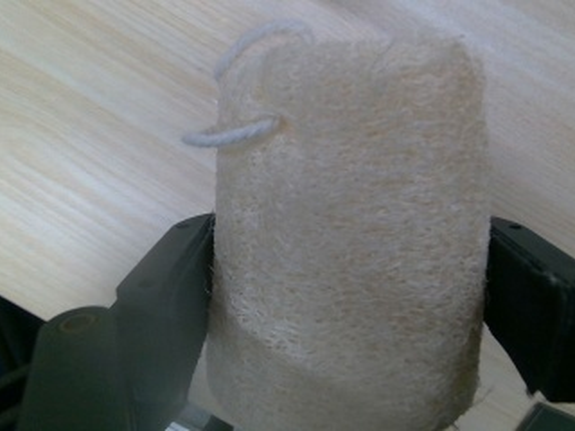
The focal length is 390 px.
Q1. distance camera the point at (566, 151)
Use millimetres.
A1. 129 millimetres

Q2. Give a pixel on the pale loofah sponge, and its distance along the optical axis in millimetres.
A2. (345, 234), 69 millimetres

